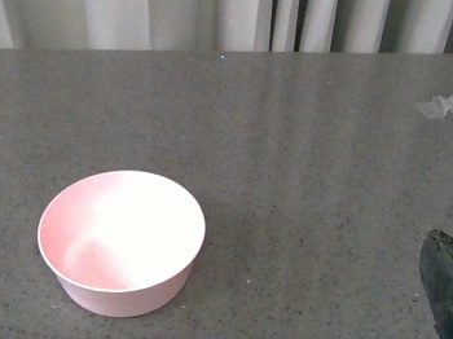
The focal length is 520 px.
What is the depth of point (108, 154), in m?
0.518
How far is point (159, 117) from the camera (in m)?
0.578
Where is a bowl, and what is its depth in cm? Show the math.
Pixel: (122, 246)
Edge pixels: (84, 307), (151, 173)
Size in the image = √((151 - 84)² + (307 - 173)²) = 150 px
Real size ≈ 11.7 cm
Depth = focal length · real size / size in the image = 520 · 11.7 / 150 = 40.6 cm
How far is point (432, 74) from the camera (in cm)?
67.0
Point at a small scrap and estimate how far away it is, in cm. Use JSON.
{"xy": [439, 105], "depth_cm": 59.8}
